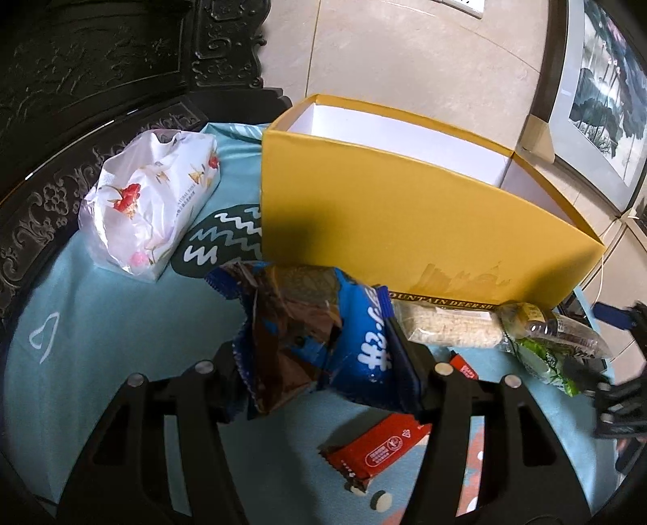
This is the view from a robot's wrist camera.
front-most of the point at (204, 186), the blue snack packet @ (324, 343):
The blue snack packet @ (324, 343).
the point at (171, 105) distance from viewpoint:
28.9cm.
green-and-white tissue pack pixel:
Not found.
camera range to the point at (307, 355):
8.7cm.
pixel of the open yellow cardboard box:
(404, 226)
